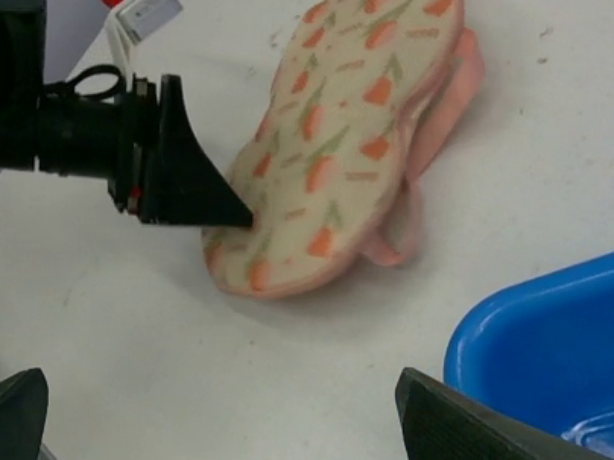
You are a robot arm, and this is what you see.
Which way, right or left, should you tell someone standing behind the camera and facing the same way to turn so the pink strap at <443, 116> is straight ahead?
right
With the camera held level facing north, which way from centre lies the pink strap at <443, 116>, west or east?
east
